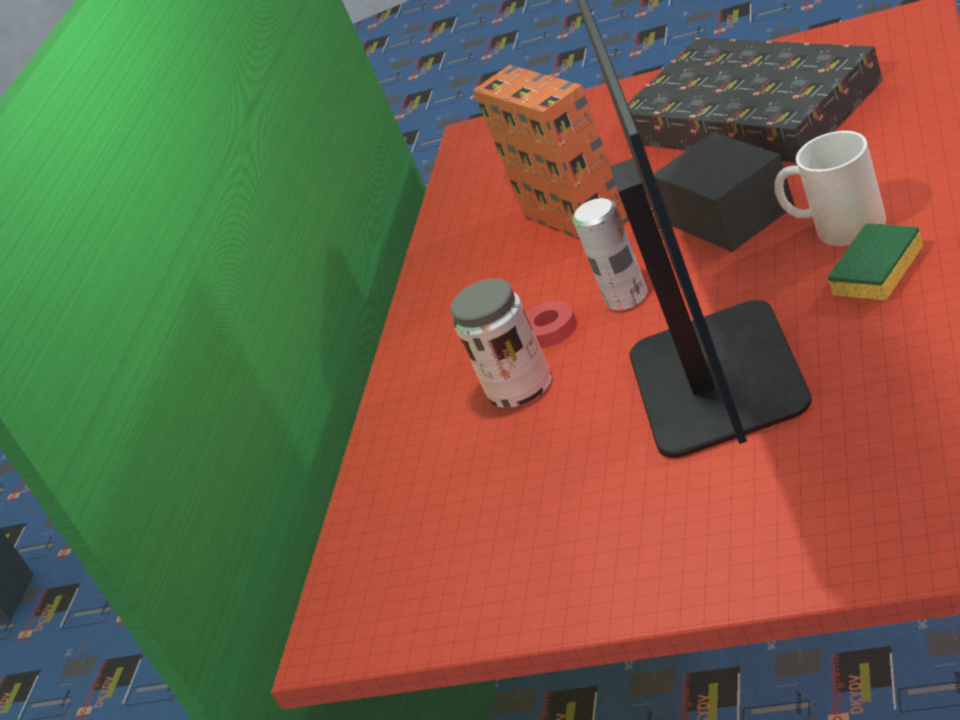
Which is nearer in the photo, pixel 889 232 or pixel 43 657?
pixel 889 232

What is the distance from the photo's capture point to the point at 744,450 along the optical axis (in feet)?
5.37

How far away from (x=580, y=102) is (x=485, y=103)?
146mm

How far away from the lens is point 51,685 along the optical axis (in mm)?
2819

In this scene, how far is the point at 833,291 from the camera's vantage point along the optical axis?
5.843 feet

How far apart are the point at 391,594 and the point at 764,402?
44.0 cm

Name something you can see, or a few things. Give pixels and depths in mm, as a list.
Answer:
- box (754, 93): 2103 mm
- jar (500, 343): 1779 mm

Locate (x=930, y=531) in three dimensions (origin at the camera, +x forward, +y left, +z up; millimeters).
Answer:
(1458, -413, -157)

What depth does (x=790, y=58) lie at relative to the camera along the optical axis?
2.14 meters

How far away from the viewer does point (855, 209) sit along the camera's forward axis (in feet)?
5.98

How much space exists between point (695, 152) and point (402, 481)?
565 mm

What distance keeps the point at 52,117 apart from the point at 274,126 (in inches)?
20.42

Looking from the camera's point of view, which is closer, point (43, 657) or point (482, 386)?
point (482, 386)

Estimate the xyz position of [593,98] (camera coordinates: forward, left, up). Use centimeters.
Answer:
(237.9, -17.0, 39.1)

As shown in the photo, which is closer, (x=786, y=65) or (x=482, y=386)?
(x=482, y=386)

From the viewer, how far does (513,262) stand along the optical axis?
2093 millimetres

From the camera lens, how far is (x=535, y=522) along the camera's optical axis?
1.67 m

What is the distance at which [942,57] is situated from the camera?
6.914 feet
